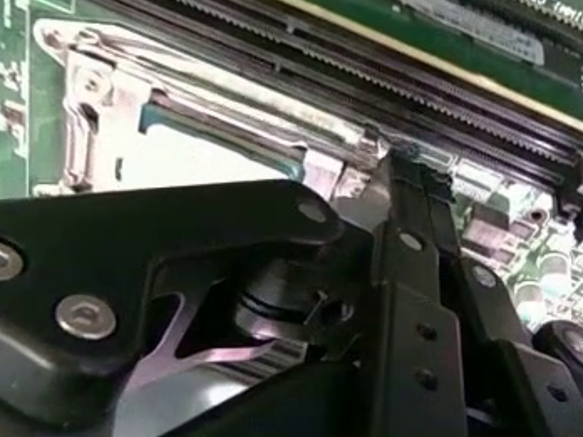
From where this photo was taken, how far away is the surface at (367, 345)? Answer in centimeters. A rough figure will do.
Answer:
9 cm
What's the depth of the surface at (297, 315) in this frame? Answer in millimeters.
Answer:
107 mm
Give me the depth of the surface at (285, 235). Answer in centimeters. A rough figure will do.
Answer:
10 cm
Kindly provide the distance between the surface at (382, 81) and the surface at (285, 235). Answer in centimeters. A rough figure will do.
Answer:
6 cm
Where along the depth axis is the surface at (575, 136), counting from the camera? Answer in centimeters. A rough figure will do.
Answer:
14 cm
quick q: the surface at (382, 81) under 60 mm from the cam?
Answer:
no
